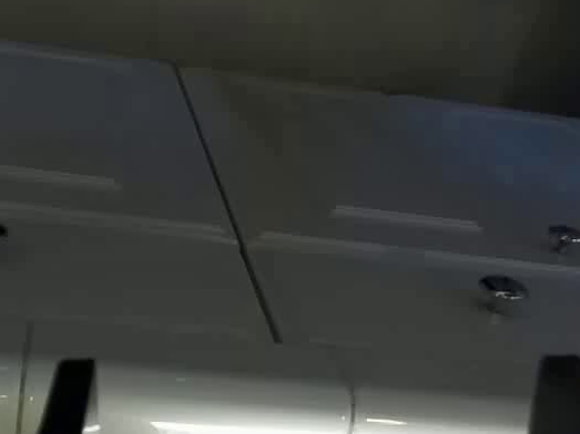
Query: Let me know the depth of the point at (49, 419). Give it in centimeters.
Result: Looks like 12.7 cm.
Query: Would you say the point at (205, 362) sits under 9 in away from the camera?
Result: no
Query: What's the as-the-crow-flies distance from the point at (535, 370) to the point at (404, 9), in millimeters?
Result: approx 754 mm
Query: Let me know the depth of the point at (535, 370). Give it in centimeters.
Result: Its depth is about 42.0 cm.
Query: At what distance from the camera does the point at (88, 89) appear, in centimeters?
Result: Roughly 79.7 cm.
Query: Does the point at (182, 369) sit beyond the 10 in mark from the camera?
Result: yes
